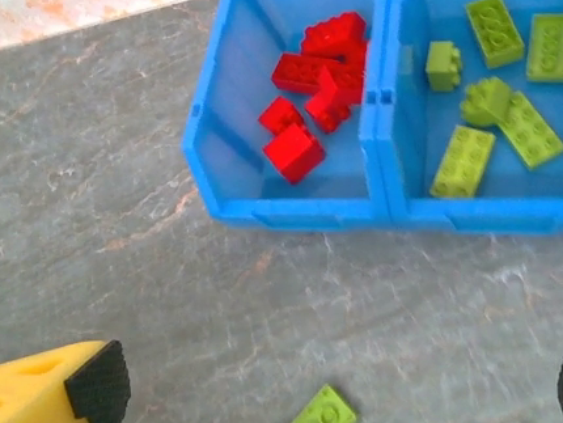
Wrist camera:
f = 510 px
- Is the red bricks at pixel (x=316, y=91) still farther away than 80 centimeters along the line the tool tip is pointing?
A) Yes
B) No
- B)
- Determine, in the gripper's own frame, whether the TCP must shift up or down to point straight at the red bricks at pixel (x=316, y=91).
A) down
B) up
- A)
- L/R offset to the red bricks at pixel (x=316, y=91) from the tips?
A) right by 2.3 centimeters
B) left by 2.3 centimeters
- B)
